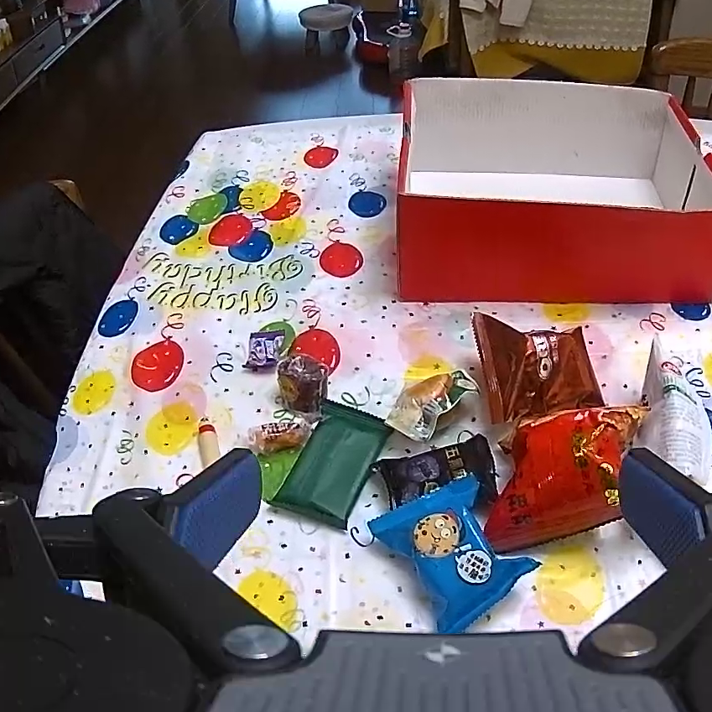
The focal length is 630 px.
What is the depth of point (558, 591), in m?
0.341
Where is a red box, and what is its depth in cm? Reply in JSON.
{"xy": [564, 252], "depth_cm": 47.6}
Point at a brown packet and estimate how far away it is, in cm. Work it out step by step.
Pixel: (535, 365)
Endpoints: (483, 372), (585, 347)
Size in the image = sqrt((585 - 483)^2 + (372 - 347)^2) = 105 px
Actual size ≈ 7.4 cm
Depth = focal length * actual size / size in the image = 630 * 7.4 / 105 = 44.4 cm
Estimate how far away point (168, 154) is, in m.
2.131
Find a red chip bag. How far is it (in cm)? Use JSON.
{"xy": [559, 473], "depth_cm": 33.6}
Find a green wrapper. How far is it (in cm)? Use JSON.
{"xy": [334, 448], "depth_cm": 40.0}
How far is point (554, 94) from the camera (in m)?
0.603
